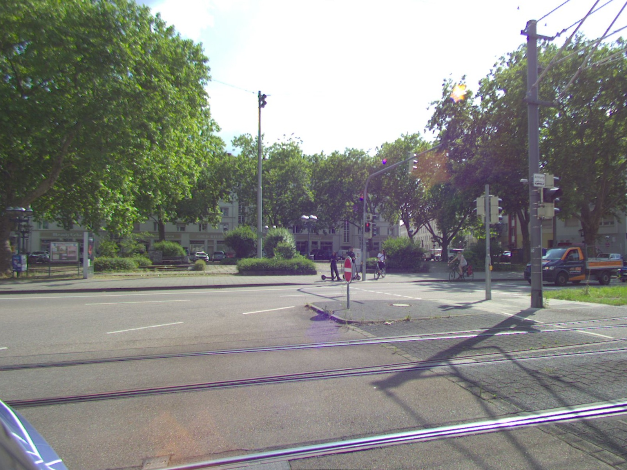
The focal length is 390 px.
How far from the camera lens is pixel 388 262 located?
2669cm

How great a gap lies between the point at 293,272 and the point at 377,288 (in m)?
8.02

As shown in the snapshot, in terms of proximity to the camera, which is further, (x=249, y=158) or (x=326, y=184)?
(x=326, y=184)

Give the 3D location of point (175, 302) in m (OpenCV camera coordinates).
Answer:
(-4.61, 2.21, 13.36)

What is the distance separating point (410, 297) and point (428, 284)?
8.46 metres

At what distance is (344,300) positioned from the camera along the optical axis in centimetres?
1241

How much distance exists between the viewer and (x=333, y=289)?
56.8 feet

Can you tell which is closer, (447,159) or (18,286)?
(18,286)

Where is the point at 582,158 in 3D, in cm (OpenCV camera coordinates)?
(2025, -564, 2845)

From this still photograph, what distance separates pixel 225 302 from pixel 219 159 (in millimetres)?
48458

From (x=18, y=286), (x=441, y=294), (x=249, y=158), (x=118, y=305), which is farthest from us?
(x=249, y=158)

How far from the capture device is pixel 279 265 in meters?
24.5

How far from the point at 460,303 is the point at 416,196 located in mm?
44518

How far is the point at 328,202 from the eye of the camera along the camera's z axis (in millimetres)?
61501

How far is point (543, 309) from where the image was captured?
9481mm

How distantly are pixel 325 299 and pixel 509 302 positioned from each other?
18.4 feet

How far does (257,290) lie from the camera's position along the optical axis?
18.0 meters

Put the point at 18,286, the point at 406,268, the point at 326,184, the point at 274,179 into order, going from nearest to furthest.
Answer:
the point at 18,286 → the point at 406,268 → the point at 274,179 → the point at 326,184

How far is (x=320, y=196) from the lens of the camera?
191ft

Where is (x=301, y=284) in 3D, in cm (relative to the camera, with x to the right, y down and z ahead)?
(-58, 247, 2031)

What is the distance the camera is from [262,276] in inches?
935

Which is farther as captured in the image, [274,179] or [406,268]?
[274,179]

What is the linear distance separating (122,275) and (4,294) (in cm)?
968
